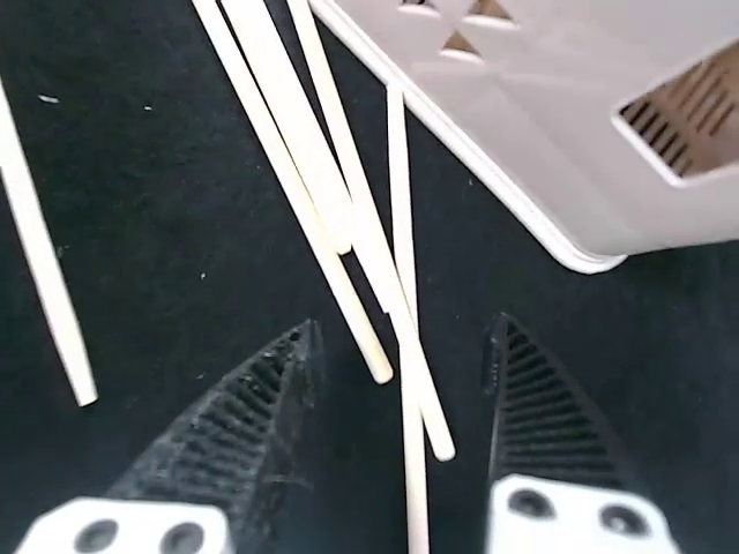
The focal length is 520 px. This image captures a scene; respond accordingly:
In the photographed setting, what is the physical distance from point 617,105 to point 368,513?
12.1 cm

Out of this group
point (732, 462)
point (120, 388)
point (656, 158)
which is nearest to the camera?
point (656, 158)

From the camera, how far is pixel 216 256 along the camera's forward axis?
0.145m

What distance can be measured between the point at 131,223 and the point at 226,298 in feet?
0.105

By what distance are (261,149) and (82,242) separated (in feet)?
0.177

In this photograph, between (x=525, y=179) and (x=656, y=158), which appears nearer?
(x=656, y=158)

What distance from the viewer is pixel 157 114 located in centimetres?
14.6

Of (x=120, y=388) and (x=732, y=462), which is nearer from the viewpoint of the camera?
(x=120, y=388)

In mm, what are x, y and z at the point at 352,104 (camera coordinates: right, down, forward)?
(-3, -51, 160)

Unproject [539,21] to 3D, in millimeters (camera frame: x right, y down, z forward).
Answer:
(37, -52, 109)

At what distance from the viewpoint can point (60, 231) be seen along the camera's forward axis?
5.39 inches

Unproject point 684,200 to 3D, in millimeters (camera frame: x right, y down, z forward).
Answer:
(72, -16, 118)

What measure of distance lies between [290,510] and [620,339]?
11.6 centimetres

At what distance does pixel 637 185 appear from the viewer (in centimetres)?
12.4

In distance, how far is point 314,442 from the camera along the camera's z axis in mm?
146

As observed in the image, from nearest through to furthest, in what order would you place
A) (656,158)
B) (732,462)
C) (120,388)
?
(656,158), (120,388), (732,462)

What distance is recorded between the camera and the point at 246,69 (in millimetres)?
153

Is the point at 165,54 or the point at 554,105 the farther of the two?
the point at 165,54

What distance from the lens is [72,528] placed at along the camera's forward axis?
2.84 inches

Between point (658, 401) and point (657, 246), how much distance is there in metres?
0.062

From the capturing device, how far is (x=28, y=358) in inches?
5.21

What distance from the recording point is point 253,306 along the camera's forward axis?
146 mm
